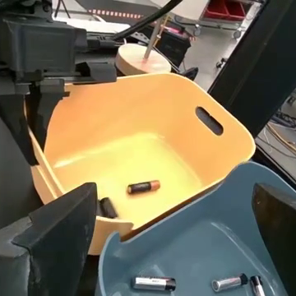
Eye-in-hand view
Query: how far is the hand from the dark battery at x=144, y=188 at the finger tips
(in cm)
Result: That's about 30.1 cm.
